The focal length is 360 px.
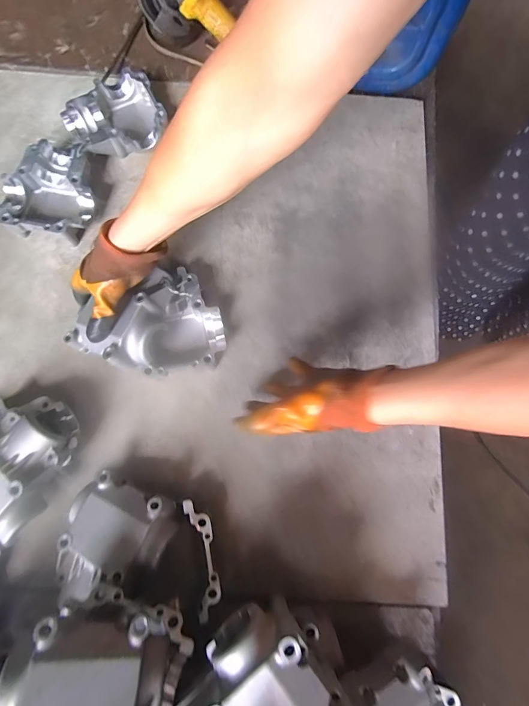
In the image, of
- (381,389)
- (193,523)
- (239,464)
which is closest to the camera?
(381,389)

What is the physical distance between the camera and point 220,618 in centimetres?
42.3

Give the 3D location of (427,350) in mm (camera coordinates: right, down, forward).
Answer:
(244, -3, 539)

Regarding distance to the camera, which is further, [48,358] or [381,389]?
[48,358]

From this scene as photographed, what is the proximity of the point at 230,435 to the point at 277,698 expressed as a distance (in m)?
0.274

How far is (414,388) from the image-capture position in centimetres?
31.7

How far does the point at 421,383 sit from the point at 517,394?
0.242ft

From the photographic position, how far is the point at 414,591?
1.543 feet

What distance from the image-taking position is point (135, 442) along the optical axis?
1.645 ft

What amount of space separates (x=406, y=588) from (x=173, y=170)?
55.8cm

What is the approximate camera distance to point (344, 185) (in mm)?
611

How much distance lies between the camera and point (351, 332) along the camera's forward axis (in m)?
0.544

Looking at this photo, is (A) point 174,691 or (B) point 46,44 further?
(B) point 46,44

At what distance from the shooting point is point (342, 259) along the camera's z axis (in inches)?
21.86

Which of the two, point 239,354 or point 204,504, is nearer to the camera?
point 204,504

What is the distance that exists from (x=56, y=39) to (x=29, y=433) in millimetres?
687

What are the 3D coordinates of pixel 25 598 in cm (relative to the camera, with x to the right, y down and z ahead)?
(-30.3, 31.0, 45.6)

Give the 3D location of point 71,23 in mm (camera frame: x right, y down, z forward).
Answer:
(-349, -595, 651)

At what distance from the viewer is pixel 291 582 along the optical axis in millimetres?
455

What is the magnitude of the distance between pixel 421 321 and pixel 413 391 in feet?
0.880

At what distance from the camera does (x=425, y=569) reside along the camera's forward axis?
18.82 inches

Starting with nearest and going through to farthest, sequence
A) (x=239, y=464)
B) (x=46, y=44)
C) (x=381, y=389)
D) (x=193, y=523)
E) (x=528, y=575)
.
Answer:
(x=381, y=389)
(x=193, y=523)
(x=239, y=464)
(x=46, y=44)
(x=528, y=575)

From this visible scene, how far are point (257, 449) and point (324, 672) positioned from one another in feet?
0.799
